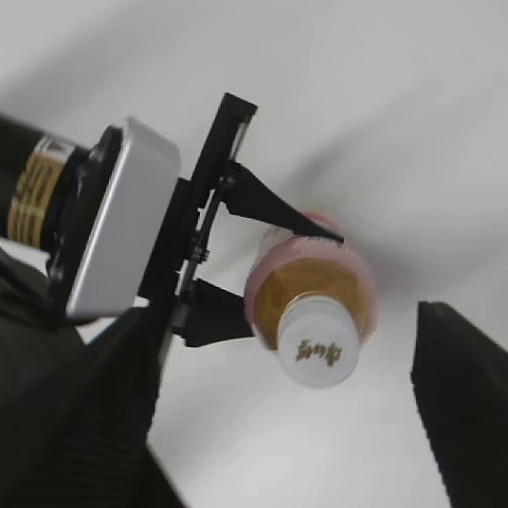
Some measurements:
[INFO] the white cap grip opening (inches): 1.2
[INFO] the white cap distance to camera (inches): 7.6
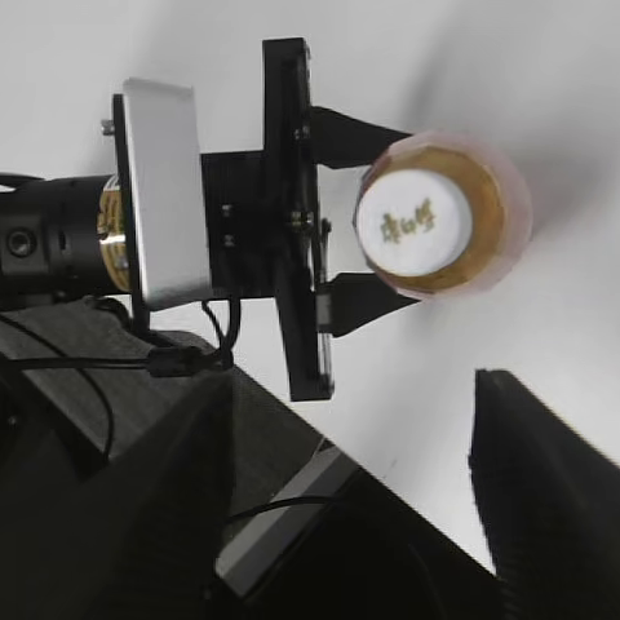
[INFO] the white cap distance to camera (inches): 7.4
